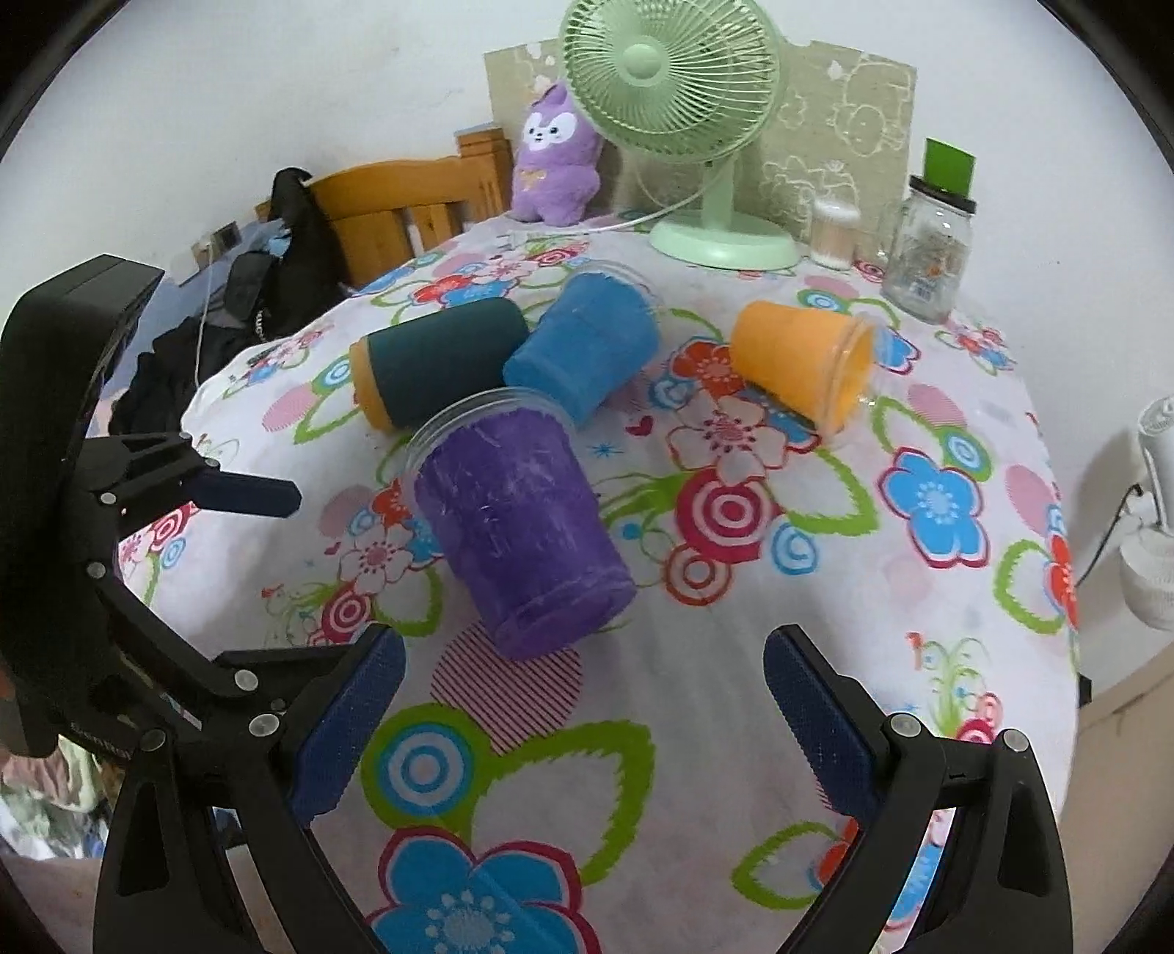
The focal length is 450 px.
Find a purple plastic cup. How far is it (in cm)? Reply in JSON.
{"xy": [495, 478], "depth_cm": 14.0}
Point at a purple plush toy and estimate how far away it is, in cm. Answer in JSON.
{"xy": [556, 180], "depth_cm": 46.8}
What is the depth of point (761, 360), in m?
0.232
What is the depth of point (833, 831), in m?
0.111
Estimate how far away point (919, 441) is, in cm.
22.5
